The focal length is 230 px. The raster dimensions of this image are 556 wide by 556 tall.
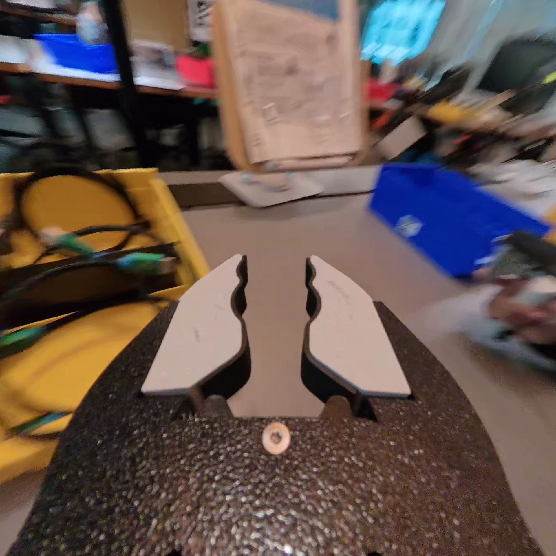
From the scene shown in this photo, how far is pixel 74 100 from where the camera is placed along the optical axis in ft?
4.096

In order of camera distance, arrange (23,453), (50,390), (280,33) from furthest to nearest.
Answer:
(280,33) > (50,390) > (23,453)

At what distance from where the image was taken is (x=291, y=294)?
0.349m

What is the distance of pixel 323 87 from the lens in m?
0.448

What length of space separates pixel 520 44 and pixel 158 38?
6.450 metres

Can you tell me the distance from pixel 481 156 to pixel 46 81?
4.824 meters

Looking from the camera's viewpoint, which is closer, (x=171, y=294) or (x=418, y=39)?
(x=171, y=294)

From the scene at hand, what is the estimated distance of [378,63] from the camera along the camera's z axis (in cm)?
479.8

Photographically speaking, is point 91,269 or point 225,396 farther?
point 91,269

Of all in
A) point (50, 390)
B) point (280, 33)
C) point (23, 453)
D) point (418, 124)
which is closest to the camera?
point (23, 453)

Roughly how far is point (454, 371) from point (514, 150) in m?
5.133

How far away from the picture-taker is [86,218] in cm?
32.5

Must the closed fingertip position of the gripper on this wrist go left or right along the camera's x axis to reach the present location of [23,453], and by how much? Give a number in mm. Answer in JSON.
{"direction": "left", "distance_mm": 159}

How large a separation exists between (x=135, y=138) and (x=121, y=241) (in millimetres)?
500

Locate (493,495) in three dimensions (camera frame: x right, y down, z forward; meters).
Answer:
(0.041, 0.042, 0.045)

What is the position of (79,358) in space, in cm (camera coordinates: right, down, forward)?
(-20.0, 8.2, 23.5)

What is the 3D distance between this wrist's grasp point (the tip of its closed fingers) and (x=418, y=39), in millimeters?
7540

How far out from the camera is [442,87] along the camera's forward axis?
327.4 cm

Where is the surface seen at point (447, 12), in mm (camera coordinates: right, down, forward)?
(3349, -5248, 4607)

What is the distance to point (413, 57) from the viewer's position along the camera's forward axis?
3.836 metres

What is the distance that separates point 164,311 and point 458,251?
49.3 cm

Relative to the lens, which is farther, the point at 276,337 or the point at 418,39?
the point at 418,39

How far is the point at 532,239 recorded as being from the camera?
0.252m

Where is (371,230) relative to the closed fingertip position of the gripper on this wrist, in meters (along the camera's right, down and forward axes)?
(0.210, -0.096, 0.379)

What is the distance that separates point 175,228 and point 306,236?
264mm

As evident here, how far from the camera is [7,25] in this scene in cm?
214.7

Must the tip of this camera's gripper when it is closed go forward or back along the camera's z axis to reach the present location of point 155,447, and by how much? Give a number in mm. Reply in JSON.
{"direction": "back", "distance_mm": 96}
